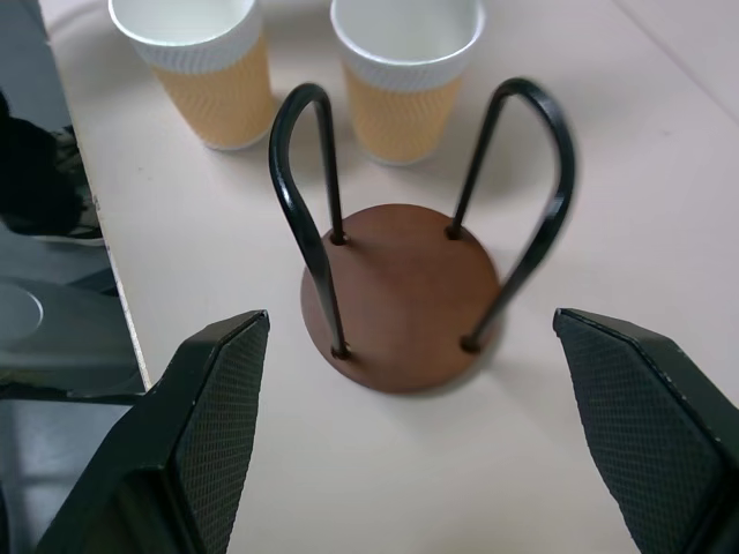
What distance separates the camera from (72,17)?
1.090 feet

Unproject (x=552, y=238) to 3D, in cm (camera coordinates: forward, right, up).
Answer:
(13.2, 5.4, 1.1)

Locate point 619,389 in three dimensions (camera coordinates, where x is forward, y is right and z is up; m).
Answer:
(0.079, 0.044, -0.020)

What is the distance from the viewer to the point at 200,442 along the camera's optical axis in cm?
6.5

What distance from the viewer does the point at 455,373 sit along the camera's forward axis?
0.23 meters

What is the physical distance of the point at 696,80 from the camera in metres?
0.32

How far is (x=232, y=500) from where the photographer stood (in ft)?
0.25

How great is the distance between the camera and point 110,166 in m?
0.28

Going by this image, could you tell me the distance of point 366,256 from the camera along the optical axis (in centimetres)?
25.3

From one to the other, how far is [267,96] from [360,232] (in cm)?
10.2

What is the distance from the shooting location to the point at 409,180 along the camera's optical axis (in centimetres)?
27.9

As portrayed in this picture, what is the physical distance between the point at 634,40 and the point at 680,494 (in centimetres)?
36.7

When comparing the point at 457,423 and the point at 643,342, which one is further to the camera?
the point at 457,423

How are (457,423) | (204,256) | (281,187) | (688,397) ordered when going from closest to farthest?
(688,397) < (281,187) < (457,423) < (204,256)

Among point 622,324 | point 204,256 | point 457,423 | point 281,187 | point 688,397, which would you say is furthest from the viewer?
point 204,256

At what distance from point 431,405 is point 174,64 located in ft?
0.69

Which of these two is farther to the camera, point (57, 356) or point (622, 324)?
point (57, 356)

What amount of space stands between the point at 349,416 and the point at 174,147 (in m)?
0.20

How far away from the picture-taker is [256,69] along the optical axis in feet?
0.81

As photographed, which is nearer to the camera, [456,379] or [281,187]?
[281,187]

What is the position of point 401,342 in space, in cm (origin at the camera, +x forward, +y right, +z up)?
(23.4, 1.8, -3.3)

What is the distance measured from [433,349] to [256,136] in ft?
0.56
